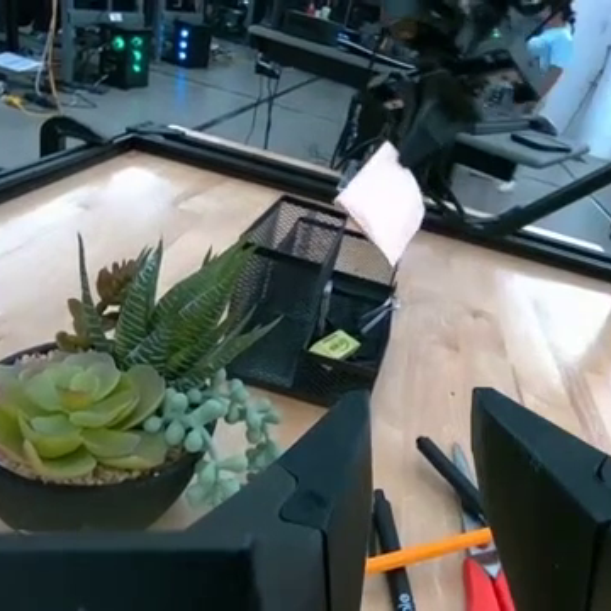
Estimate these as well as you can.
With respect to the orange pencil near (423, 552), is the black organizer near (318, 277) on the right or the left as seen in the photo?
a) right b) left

b

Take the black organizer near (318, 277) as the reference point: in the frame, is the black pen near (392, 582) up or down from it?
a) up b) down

b

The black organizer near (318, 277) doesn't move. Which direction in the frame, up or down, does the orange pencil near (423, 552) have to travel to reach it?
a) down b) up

b

